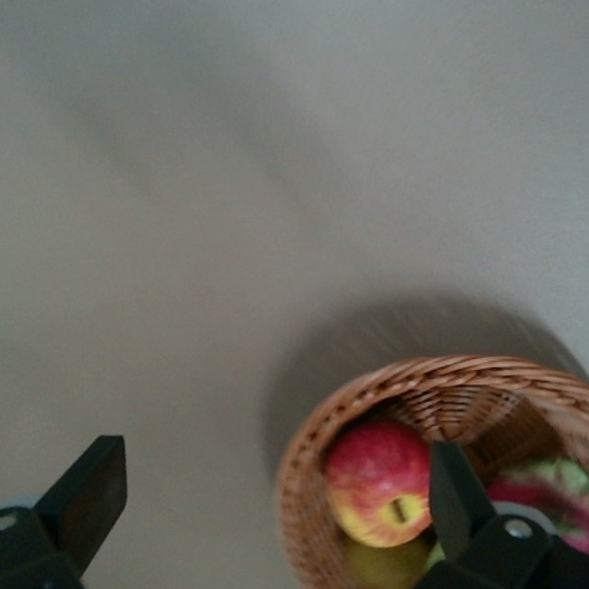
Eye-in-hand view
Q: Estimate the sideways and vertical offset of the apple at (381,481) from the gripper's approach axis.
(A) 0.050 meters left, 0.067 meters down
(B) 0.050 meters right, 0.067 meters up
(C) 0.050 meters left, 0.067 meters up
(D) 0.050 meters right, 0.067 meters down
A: D
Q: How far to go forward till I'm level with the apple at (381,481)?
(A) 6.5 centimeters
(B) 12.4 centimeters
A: B
